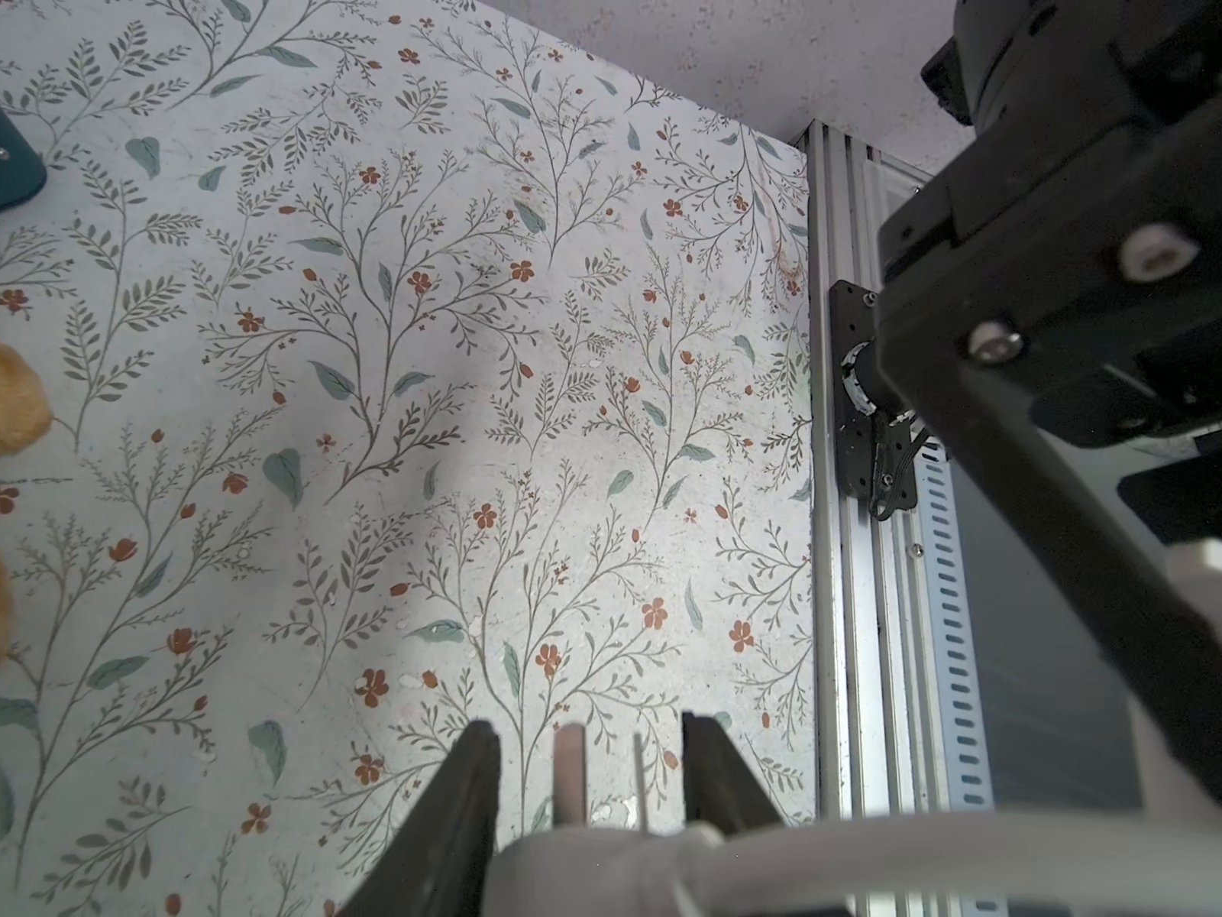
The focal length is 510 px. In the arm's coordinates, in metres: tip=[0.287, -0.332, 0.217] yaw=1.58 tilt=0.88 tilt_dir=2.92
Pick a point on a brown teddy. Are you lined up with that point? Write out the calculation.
Brown teddy: at (6, 406)
Going straight down, the gripper lands at: (503, 698)
Error right in the picture ≈ -0.240 m
Error up in the picture ≈ 0.120 m
Picture right, in the arm's axes = (cos(yaw), sin(yaw)) = (cos(1.58), sin(1.58)) = (-0.009, 1.000)
Picture up, in the arm's axes = (-sin(yaw), cos(yaw)) = (-1.000, -0.009)
Move = error right * picture right + error up * picture up = -0.240 * (-0.009, 1.000) + 0.120 * (-1.000, -0.009) = (-0.118, -0.241) m
New position = tip + move = (0.287, -0.332) + (-0.118, -0.241) = (0.169, -0.573) m
Length of the move = sqrt((-0.118)^2 + (-0.241)^2) = 0.268 m
Lined up (within 0.02 m)? 0.268 >= 0.02, so no
